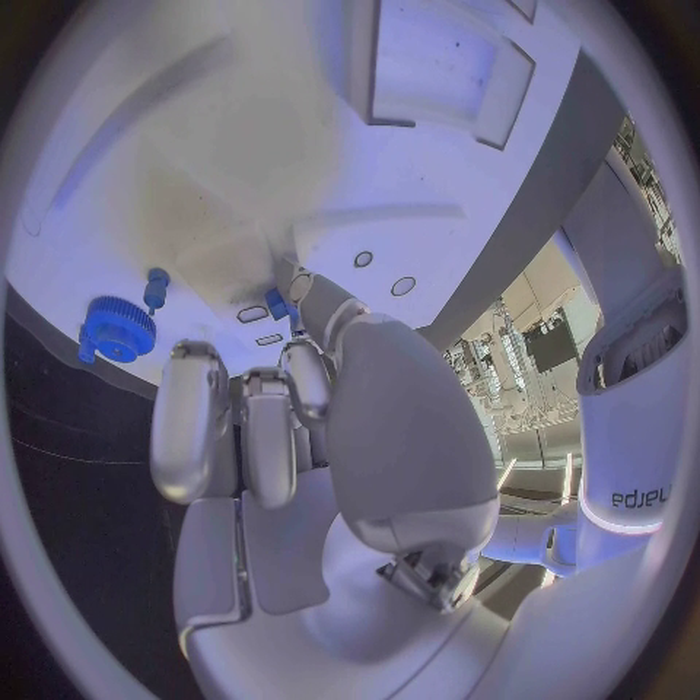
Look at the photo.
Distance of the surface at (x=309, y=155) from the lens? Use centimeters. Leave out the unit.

6.9

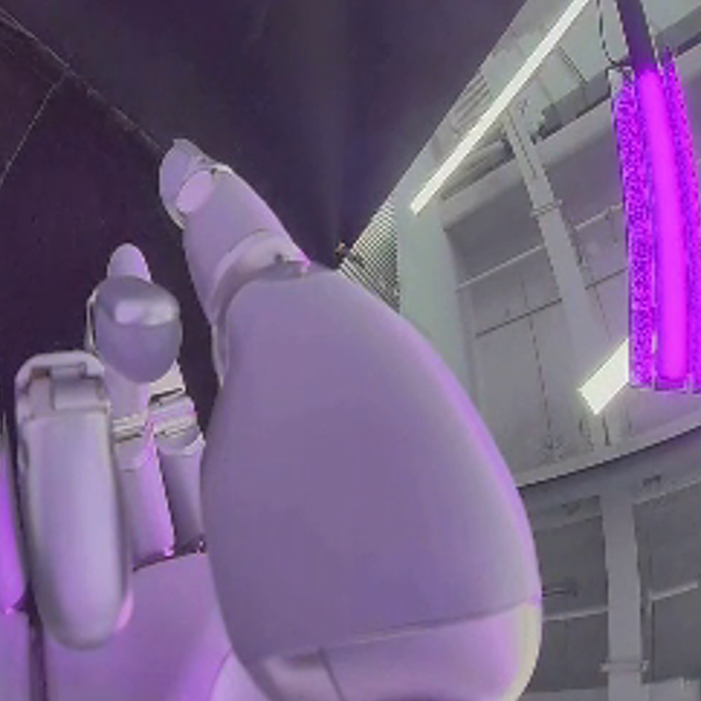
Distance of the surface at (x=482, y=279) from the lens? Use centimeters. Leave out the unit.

297.9

